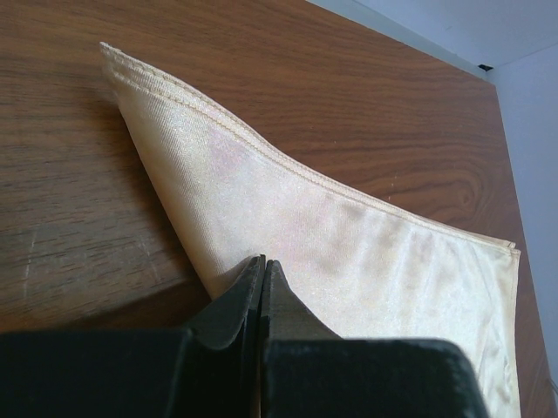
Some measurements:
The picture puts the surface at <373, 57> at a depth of 258 millimeters.
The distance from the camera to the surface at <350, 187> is 210 millimeters.
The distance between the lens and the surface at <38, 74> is 104 millimeters.
